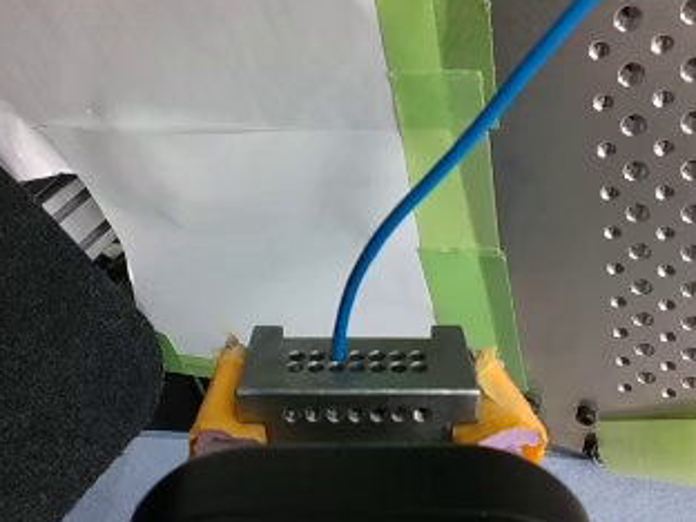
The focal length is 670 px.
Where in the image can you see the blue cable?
[449,161]

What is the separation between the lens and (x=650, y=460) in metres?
0.353

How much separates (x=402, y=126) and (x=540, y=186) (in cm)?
6.3

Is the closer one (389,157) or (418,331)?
(389,157)

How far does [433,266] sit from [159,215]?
198 mm

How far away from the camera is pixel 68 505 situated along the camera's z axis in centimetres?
46.2

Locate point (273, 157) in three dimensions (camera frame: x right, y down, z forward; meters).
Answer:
(-0.038, -0.053, 0.344)

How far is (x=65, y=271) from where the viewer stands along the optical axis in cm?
47.6

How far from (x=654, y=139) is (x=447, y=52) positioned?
0.083 metres

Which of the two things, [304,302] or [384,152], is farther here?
[304,302]

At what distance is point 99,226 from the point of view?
507mm

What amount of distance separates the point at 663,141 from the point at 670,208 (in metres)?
0.029

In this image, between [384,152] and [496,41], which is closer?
[496,41]

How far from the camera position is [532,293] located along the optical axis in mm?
324

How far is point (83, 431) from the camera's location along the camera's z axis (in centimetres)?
47.2

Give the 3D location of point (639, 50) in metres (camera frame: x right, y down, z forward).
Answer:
(0.098, -0.071, 0.231)

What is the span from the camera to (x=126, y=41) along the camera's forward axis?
34.8 cm

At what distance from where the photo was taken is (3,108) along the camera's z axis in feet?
1.448
